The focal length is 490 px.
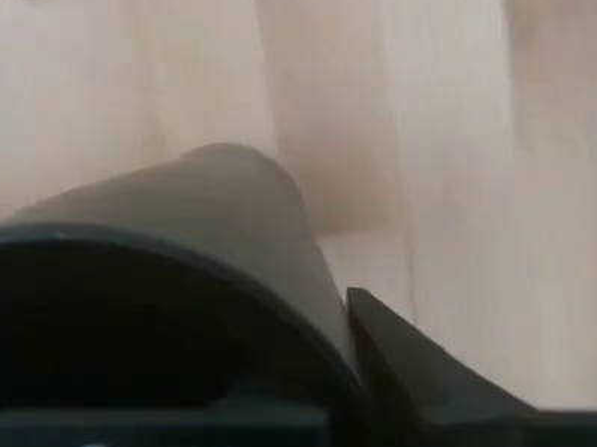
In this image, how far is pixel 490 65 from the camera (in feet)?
0.60

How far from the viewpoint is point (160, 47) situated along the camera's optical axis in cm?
19.0

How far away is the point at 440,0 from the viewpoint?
181mm

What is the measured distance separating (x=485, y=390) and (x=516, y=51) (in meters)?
0.16

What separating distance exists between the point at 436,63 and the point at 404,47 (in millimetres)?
13

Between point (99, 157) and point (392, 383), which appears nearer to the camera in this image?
point (392, 383)

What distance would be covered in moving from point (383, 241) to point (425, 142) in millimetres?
42

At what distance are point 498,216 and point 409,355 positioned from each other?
0.13 metres

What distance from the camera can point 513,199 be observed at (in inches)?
7.40

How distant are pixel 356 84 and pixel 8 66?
0.458ft

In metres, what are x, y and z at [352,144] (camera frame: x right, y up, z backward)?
(0.021, 0.031, -0.190)

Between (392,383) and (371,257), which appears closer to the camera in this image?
(392,383)

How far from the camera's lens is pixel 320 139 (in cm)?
19.0

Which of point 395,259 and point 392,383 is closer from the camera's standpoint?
point 392,383

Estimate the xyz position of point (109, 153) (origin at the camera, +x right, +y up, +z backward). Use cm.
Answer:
(-7.6, 2.8, -19.7)

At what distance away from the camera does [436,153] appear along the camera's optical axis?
188mm

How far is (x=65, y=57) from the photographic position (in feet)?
0.63

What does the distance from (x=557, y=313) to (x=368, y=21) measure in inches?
5.36

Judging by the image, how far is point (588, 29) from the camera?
0.18 metres

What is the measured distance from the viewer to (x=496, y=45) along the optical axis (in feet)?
0.59

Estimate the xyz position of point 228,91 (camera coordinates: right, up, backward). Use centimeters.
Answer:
(-2.7, 5.1, -19.0)
